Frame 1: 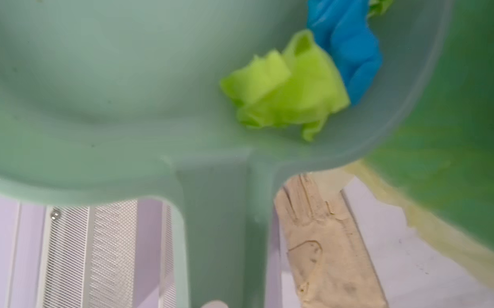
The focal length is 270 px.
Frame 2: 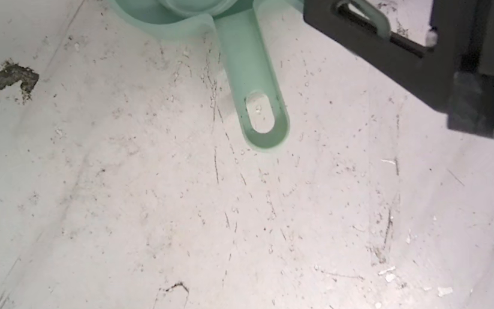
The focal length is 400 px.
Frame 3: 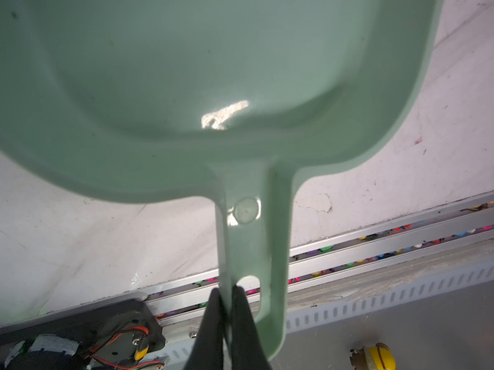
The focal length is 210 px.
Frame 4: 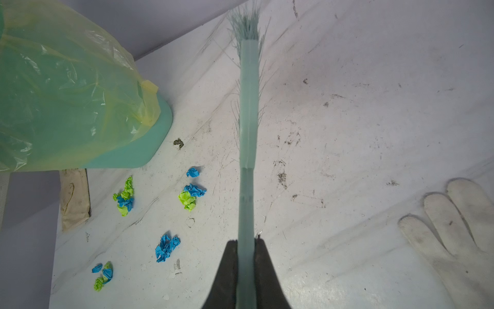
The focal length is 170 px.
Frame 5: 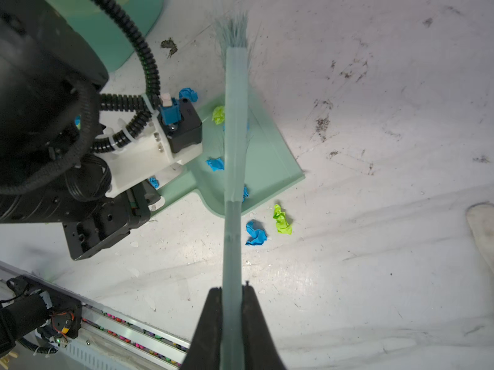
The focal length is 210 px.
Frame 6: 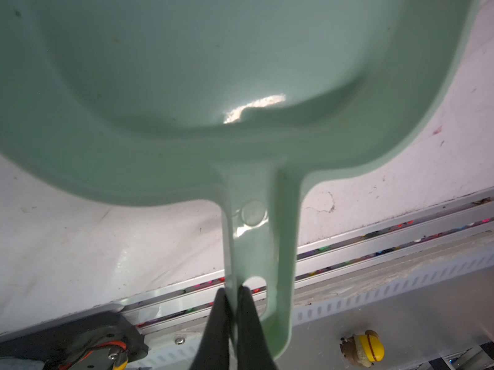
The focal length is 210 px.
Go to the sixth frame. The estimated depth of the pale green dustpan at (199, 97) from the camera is 8.3 cm.
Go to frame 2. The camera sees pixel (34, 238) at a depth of 26.1 cm.
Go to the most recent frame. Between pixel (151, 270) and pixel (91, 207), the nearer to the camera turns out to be pixel (91, 207).
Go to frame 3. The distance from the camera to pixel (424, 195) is 18.2 cm.
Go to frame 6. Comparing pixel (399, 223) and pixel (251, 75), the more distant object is pixel (399, 223).
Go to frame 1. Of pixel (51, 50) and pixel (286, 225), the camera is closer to pixel (51, 50).
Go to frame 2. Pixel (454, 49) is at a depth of 14.2 cm.
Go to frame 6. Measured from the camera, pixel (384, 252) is 20.1 cm away.
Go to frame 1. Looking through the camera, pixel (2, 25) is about 5.2 cm away.
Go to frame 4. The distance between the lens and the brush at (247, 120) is 9.4 cm.
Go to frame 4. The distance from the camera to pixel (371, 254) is 24.5 cm.
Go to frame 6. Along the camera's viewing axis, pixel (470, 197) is 17.8 cm out.
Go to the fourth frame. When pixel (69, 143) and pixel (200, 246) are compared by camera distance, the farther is pixel (200, 246).
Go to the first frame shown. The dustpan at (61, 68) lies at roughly 6.2 cm from the camera.
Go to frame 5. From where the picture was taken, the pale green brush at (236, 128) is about 9.1 cm away.
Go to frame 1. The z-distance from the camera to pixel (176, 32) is 8.0 cm.
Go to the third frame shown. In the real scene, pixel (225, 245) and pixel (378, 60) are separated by 9.3 cm, point to point.
